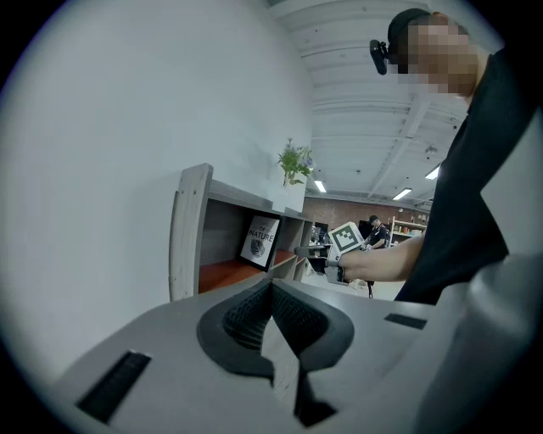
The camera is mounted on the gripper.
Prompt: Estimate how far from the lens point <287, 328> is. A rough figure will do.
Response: Around 8 cm.

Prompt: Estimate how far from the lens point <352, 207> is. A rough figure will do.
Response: Around 436 cm.

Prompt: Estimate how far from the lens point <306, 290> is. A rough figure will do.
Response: Around 9 cm.

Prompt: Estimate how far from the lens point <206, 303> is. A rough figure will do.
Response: Around 7 cm.

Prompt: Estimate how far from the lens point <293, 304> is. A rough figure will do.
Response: Around 8 cm.

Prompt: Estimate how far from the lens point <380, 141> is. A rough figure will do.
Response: Around 160 cm.

